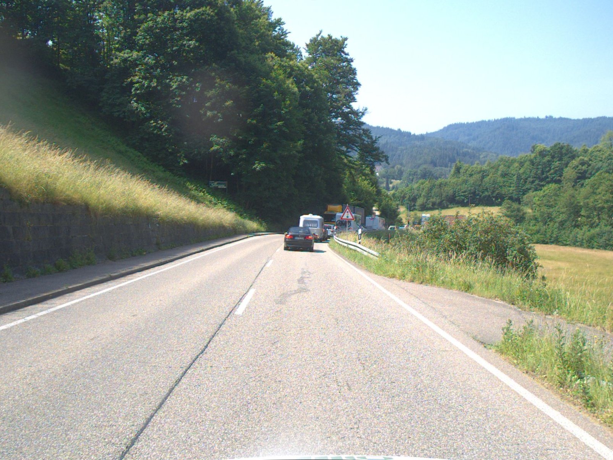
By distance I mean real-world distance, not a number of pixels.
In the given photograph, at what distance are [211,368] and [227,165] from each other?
71361 millimetres

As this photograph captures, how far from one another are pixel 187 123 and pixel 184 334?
69109mm

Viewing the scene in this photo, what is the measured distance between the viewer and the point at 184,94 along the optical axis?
68772 millimetres

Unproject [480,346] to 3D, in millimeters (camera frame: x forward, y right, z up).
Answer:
(7977, 2241, -1435)

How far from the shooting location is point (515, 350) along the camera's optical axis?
7.25 m

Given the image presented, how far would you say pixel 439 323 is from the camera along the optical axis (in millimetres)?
9879

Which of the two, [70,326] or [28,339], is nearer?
[28,339]

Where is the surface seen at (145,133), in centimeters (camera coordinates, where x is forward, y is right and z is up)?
(6863, -1780, 1013)

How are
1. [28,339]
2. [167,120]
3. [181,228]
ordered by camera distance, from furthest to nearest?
[167,120] > [181,228] > [28,339]

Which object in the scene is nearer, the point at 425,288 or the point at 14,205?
the point at 14,205

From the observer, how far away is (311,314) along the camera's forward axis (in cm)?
1069

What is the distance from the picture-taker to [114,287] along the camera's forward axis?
1397 centimetres

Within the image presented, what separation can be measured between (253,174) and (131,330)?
205 ft

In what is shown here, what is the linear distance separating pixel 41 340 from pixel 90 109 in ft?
238

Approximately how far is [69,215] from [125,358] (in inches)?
477

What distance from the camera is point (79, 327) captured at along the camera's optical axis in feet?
29.0

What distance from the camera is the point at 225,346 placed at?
7.75 meters

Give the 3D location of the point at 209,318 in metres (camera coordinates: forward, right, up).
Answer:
(9.80, -1.53, -1.34)

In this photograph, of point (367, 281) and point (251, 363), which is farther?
point (367, 281)

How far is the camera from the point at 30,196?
15195 mm

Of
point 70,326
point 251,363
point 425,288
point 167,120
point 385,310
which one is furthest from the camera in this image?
point 167,120

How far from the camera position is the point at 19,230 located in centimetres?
1434

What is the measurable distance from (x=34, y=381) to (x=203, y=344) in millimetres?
2332
